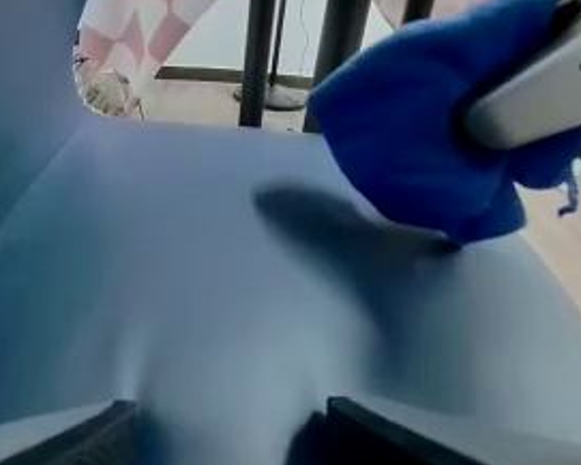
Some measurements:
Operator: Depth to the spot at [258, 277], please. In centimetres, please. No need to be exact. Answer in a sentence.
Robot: I'd estimate 16 centimeters.
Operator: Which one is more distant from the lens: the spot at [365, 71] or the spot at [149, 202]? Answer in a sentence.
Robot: The spot at [149, 202] sits farther back.
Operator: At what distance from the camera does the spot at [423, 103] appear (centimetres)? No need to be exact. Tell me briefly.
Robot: 14 centimeters or so.
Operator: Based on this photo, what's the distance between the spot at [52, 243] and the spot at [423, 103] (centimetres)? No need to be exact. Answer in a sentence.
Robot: That's roughly 20 centimeters.
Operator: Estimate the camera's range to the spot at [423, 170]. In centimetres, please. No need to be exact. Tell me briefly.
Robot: Around 16 centimeters.
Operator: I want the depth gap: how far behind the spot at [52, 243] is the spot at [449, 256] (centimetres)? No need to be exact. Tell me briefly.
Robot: Around 6 centimeters deeper.
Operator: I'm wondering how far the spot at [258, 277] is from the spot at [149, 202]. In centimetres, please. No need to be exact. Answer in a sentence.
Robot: I'd say 9 centimeters.
